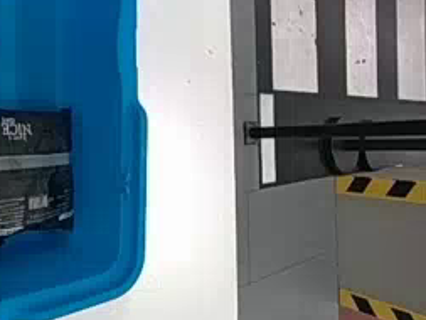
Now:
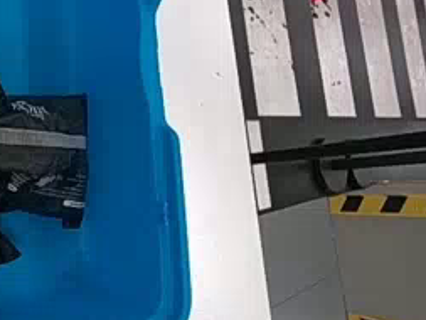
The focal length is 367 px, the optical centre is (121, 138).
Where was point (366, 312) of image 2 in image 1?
[357, 289]
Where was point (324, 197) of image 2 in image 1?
[331, 177]
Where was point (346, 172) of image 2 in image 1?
[357, 153]
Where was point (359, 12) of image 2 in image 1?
out of view
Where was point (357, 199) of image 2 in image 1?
[365, 181]
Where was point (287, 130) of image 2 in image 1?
[301, 106]
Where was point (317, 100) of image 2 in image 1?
[337, 77]
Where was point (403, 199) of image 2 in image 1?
[411, 185]
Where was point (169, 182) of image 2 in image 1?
[133, 159]
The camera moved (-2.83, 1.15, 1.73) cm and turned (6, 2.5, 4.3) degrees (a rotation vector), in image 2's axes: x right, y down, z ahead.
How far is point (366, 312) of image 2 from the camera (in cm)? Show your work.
Same point in image 1: (357, 289)
Lens distortion: small
Corrected for the turn = (357, 289) rotated by (-6, -2.5, -4.3) degrees = (358, 313)
Parallax in x = 358 - 366 = -8 px, too small to triangulate
Estimated depth ≈ 194.1 cm
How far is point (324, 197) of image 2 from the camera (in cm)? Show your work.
Same point in image 1: (331, 177)
Lens distortion: small
Corrected for the turn = (331, 177) rotated by (-6, -2.5, -4.3) degrees = (317, 200)
Parallax in x = 317 - 324 = -7 px, too small to triangulate
Estimated depth ≈ 203.2 cm
